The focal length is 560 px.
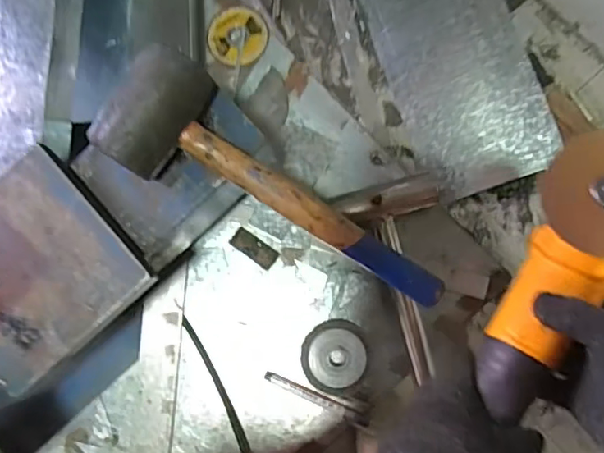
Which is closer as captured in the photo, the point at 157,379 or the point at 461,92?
the point at 157,379

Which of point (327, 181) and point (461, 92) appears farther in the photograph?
point (461, 92)

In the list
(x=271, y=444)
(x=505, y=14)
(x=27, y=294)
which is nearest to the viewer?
(x=27, y=294)

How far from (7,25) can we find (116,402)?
0.420 meters

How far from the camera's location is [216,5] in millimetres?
647

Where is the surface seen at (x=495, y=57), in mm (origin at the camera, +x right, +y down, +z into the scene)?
(374, -329, 1123)

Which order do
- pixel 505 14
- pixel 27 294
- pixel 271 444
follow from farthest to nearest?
pixel 505 14 > pixel 271 444 > pixel 27 294

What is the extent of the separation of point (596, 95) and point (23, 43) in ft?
3.500

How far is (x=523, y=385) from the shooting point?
1.528 feet

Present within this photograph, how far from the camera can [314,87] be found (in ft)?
2.088

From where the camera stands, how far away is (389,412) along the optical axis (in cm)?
59.8

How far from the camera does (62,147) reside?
525 mm

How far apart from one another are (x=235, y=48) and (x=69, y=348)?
0.379m

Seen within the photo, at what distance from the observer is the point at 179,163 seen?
46.6 cm

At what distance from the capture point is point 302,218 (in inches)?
18.05

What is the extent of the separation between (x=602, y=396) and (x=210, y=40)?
0.513 meters

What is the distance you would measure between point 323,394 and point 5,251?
0.345m

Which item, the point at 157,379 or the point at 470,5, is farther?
the point at 470,5

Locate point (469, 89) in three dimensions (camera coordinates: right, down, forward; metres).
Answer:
(0.330, -0.273, 1.144)

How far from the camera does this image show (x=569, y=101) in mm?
1190

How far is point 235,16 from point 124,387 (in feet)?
1.425

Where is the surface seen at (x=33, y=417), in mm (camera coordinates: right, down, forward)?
(-292, 208, 595)

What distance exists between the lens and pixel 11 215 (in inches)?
17.25
